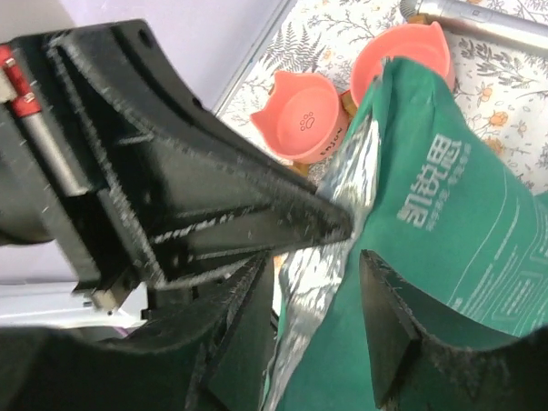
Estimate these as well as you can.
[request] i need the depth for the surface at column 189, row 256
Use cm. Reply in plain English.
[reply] The z-distance from the camera to the surface at column 189, row 256 is 17 centimetres.
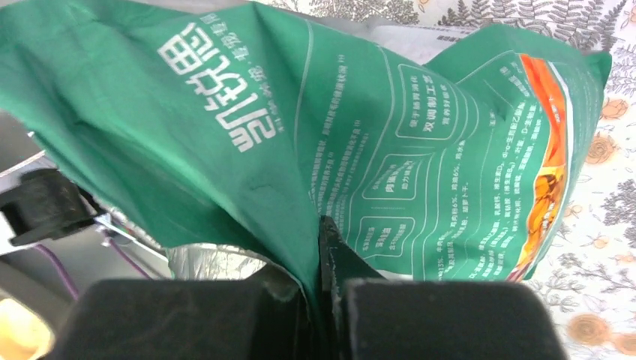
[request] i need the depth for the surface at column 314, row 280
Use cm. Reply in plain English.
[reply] The z-distance from the camera to the surface at column 314, row 280 is 8 centimetres.
